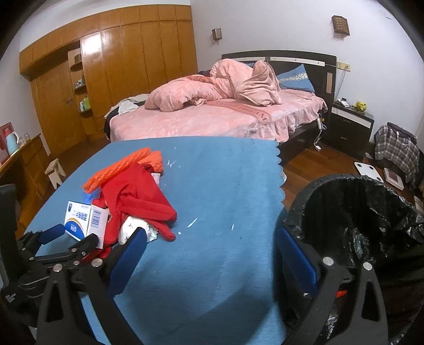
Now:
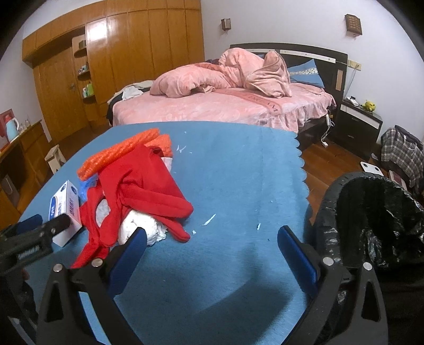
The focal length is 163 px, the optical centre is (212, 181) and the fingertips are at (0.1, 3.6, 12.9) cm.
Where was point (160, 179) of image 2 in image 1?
[150, 190]
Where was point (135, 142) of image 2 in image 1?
[130, 160]
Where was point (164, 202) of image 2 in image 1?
[153, 209]
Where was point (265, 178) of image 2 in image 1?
[242, 186]
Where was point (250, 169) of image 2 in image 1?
[229, 179]
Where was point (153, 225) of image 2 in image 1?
[146, 227]
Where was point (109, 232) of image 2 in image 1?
[111, 234]
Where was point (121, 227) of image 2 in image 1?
[121, 229]
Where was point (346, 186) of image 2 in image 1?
[319, 189]
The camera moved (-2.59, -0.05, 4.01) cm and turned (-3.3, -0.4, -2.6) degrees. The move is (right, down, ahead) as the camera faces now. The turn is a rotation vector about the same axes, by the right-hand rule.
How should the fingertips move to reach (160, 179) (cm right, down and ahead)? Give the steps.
Match in image 1: (150, 190)
Lens distortion: small
With the camera's turn undone = (150, 190) rotated by (3.3, 0.4, 2.6) degrees = (151, 178)
Parallax in x = 151 − 160 = -9 px, too small to triangulate
Depth ≈ 16.3 cm
Right of the camera = (x − centre x) × depth ÷ focal length = (160 − 212) × 16.3 ÷ 163 = -5.2 cm
Down from the camera = (y − centre y) × depth ÷ focal length = (179 − 181) × 16.3 ÷ 163 = -0.2 cm
Offset = (right, down, depth) − fingertips = (-5.2, -0.2, 16.3) − (0.1, 3.6, 12.9) = (-5.3, -3.8, 3.4) cm
Between the fingers? no
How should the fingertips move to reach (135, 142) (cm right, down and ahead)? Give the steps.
Match in image 1: (130, 160)
Lens distortion: too large to triangulate
Depth ≈ 20.0 cm
Right of the camera ≈ -10.4 cm
Down from the camera ≈ -5.3 cm
Offset = (right, down, depth) − fingertips = (-10.4, -5.3, 20.0) − (0.1, 3.6, 12.9) = (-10.5, -8.9, 7.1) cm
Between the fingers? no
